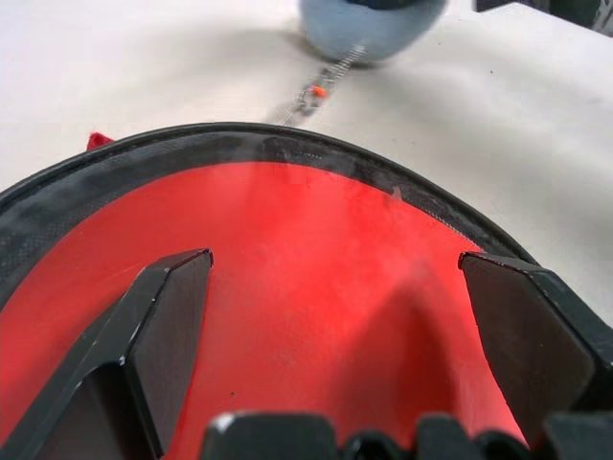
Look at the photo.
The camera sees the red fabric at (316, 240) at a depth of 0.131 metres.
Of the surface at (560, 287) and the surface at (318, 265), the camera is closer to the surface at (560, 287).
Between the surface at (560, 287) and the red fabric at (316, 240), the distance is 0.075 metres.
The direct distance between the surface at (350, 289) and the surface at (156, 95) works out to 0.156 metres.
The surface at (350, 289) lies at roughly 0.119 metres from the camera.
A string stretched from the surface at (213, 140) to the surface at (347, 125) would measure 0.089 metres.
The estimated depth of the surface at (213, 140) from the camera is 0.151 metres.
